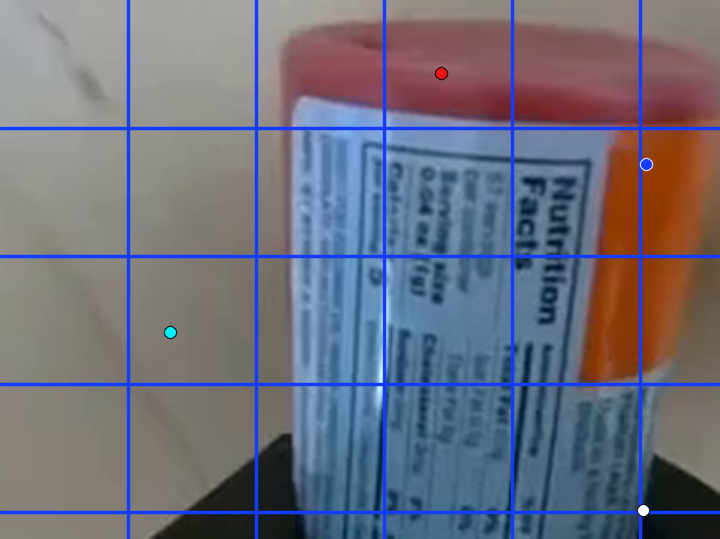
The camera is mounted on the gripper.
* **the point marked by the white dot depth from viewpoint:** 8 cm
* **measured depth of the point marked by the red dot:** 7 cm
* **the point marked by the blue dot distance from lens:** 7 cm
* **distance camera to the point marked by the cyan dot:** 12 cm
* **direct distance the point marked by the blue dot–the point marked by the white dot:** 3 cm
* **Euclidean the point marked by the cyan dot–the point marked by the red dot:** 6 cm
